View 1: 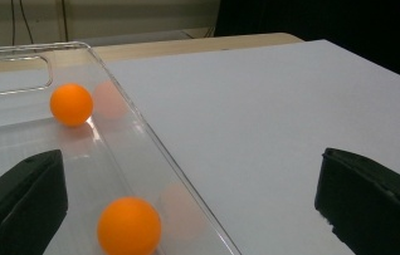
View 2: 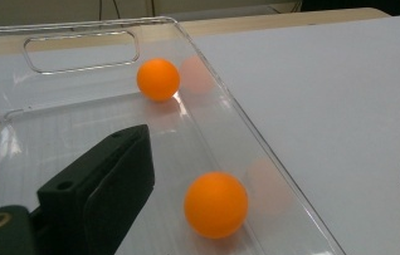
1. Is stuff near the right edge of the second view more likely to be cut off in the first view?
no
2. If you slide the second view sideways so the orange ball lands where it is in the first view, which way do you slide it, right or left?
left
